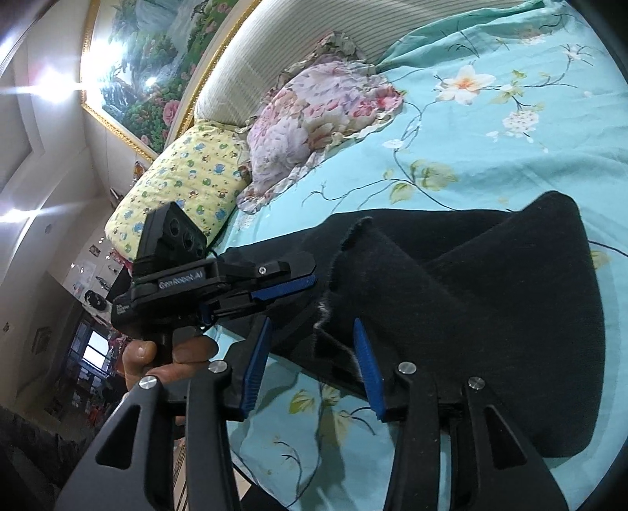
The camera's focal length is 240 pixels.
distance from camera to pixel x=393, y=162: 272 millimetres
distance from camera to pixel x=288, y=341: 220 millimetres
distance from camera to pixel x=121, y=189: 1836 millimetres
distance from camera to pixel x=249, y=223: 571 millimetres
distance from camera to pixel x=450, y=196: 181 millimetres
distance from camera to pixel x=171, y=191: 591 millimetres
